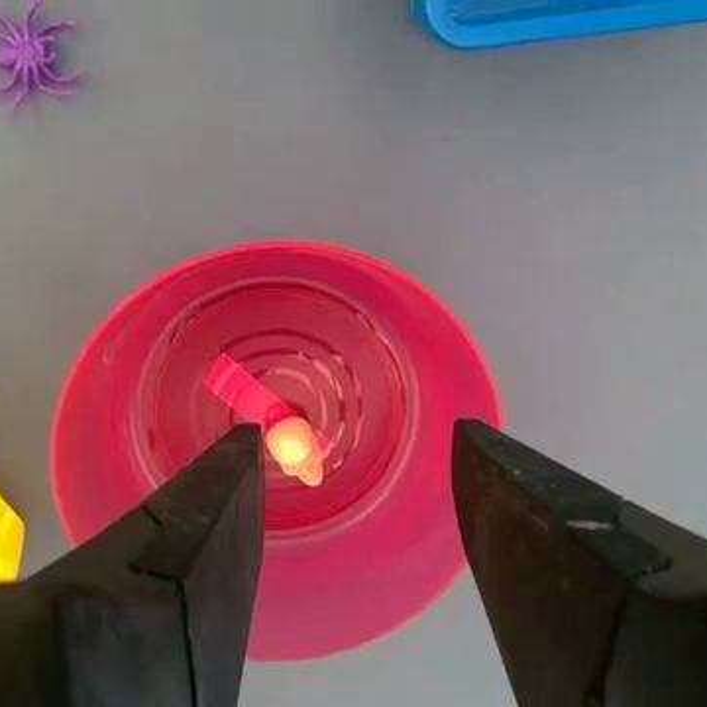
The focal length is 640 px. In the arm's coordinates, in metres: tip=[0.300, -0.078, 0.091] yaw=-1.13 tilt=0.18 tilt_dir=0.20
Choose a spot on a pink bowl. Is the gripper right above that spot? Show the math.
Pink bowl: at (328, 325)
Going straight down, the gripper lands at: (314, 352)
Offset right in the picture ~ 0.004 m
Offset up in the picture ~ 0.009 m
Picture right, in the arm's axes = (cos(yaw), sin(yaw)) = (cos(-1.13), sin(-1.13)) = (0.427, -0.904)
Picture up, in the arm's axes = (-sin(yaw), cos(yaw)) = (0.904, 0.427)
Move = offset right * picture right + offset up * picture up = 0.004 * (0.427, -0.904) + 0.009 * (0.904, 0.427) = (0.010, 0.000) m
Target = tip + move = (0.300, -0.078) + (0.010, 0.000) = (0.310, -0.078) m
Distance to move = sqrt(0.010**2 + 0.000**2) = 0.010 m
Lined up (within 0.02 m)? 0.010 < 0.02, so yes
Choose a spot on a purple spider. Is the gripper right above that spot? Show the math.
Purple spider: at (24, 55)
Going straight down, the gripper lands at: (314, 352)
Offset right in the picture ~ -0.082 m
Offset up in the picture ~ 0.085 m
Picture right, in the arm's axes = (cos(yaw), sin(yaw)) = (cos(-1.13), sin(-1.13)) = (0.427, -0.904)
Picture up, in the arm's axes = (-sin(yaw), cos(yaw)) = (0.904, 0.427)
Move = offset right * picture right + offset up * picture up = -0.082 * (0.427, -0.904) + 0.085 * (0.904, 0.427) = (0.042, 0.110) m
Target = tip + move = (0.300, -0.078) + (0.042, 0.110) = (0.342, 0.032) m
Distance to move = sqrt(0.042**2 + 0.110**2) = 0.118 m
Lined up (within 0.02 m)? 0.118 >= 0.02, so no
